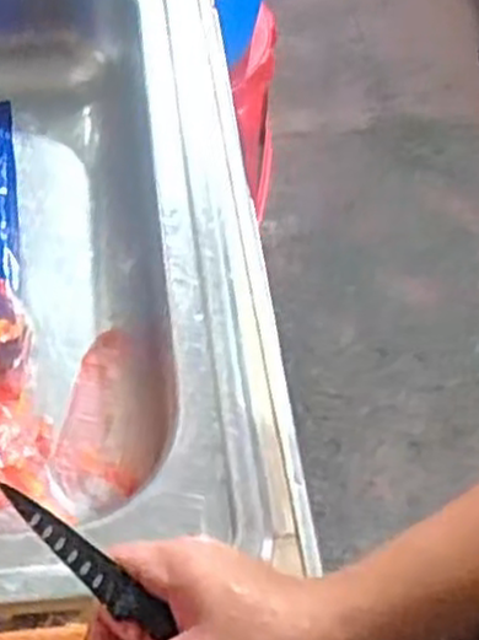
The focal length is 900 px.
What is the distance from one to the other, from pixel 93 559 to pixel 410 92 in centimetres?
151.3

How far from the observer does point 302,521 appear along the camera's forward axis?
582mm

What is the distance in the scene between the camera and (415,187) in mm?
1720

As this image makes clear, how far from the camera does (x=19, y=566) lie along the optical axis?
546mm

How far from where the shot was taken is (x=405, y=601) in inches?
18.20

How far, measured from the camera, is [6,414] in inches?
28.08

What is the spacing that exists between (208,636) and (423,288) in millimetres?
1276

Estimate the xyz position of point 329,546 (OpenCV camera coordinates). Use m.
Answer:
(0.135, 0.345, 1.499)

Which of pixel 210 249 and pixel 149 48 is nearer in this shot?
pixel 210 249

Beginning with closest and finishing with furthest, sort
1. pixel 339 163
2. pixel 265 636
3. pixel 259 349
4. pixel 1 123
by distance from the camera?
1. pixel 265 636
2. pixel 259 349
3. pixel 1 123
4. pixel 339 163

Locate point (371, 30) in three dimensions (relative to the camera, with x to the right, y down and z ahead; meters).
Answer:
(0.278, -0.604, 1.851)

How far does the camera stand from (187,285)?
0.65m

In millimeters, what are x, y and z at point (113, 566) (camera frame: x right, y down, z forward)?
(-66, 126, 487)

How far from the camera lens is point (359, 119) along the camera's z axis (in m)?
1.78

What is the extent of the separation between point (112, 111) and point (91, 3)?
10.7 cm

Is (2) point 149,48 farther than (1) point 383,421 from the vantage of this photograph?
No

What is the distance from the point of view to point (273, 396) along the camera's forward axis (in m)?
0.62

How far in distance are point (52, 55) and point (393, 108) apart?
3.527ft

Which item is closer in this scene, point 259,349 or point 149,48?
point 259,349

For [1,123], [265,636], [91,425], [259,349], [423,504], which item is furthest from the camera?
[423,504]

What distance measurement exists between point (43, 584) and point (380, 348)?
1.13 metres

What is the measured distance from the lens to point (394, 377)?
5.223ft

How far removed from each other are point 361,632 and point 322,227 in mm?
1265
